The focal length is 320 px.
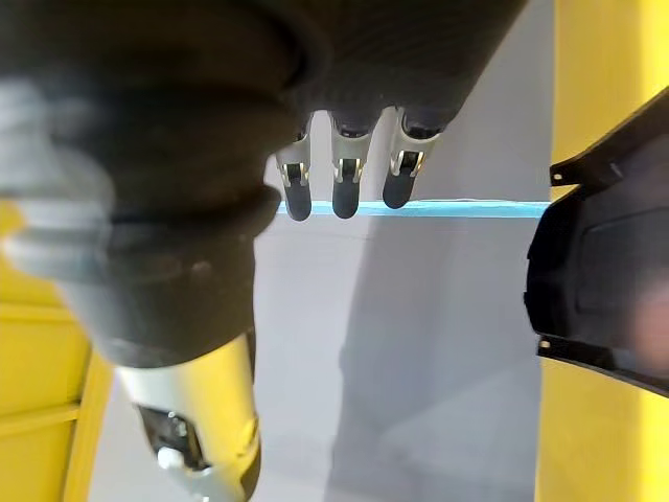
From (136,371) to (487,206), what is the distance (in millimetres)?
750

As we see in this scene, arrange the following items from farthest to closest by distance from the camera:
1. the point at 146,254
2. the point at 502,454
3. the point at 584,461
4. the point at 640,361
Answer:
the point at 502,454 → the point at 584,461 → the point at 640,361 → the point at 146,254

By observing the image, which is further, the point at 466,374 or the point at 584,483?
the point at 466,374

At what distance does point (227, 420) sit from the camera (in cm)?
8.0

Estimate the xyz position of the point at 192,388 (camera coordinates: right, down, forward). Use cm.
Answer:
(-3.0, 2.7, 7.1)

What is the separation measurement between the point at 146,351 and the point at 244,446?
43 millimetres

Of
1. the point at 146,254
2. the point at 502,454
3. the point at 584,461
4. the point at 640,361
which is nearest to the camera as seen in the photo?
the point at 146,254

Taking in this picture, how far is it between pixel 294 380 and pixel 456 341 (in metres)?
0.38

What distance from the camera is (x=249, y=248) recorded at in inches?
2.56

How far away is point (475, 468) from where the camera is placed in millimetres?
617

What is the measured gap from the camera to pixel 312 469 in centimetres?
71.3

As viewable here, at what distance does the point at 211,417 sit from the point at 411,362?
0.67 m

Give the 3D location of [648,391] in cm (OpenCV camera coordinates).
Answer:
(23.4, 9.2, 22.7)

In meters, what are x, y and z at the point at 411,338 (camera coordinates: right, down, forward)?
(0.185, 0.160, 0.697)

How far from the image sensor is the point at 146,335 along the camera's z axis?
0.06 m

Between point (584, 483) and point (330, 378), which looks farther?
point (330, 378)

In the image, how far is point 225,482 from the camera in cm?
8.9

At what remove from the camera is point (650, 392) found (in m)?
0.22

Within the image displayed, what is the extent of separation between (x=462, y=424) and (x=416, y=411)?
0.293ft

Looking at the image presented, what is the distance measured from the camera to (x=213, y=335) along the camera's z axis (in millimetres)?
67

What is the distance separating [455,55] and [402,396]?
0.71 meters

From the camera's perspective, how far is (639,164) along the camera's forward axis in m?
0.25

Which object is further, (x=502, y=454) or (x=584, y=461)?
(x=502, y=454)
